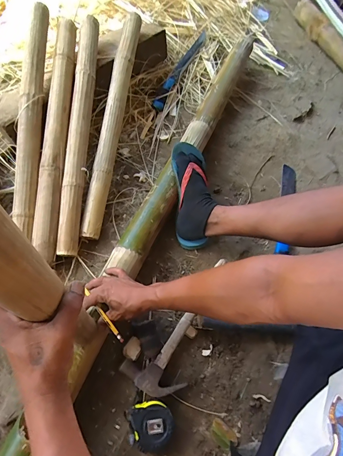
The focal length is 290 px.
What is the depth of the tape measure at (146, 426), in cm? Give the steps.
Edge pixels: (150, 400), (150, 453)
Real size ≈ 10.1 cm
Apparent size = 453 − 400 = 53 px
Depth = focal length × real size ÷ apparent size = 290 × 10.1 ÷ 53 = 55.3 cm
